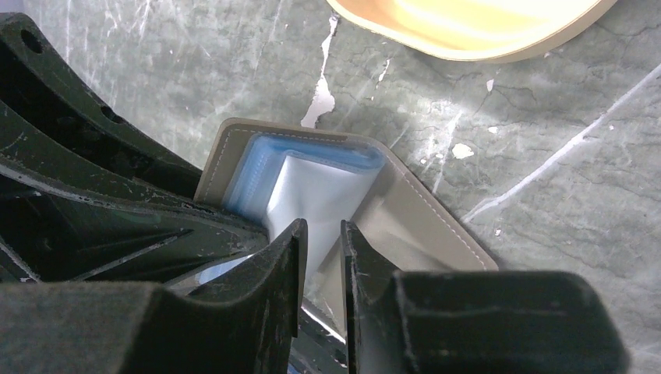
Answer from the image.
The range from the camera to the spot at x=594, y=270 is 127mm.
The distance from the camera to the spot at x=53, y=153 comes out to 105mm.
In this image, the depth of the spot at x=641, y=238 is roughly 117mm.
